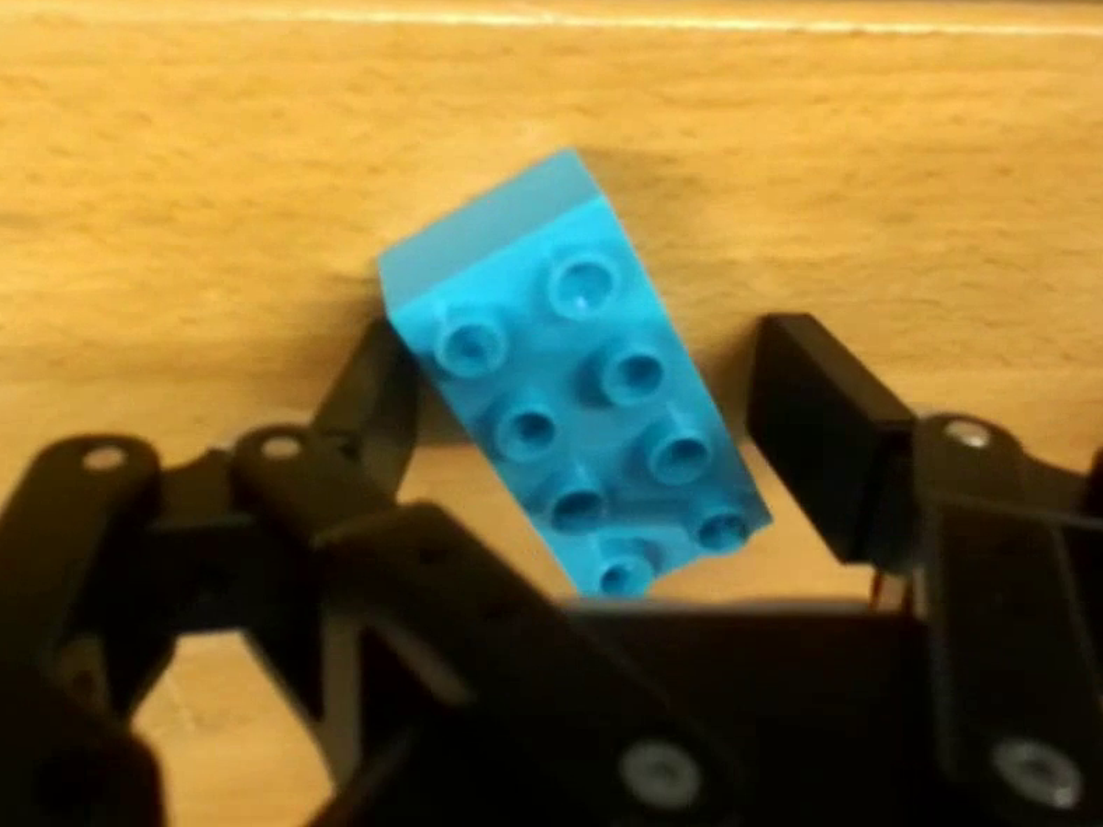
**I need the length of the blue brick @ (525, 311).
a: 6.9 cm
b: 3.4 cm**
a: 6.9 cm

**I'd like to know the width of the blue brick @ (525, 311).
a: 6.9 cm
b: 3.3 cm**
b: 3.3 cm

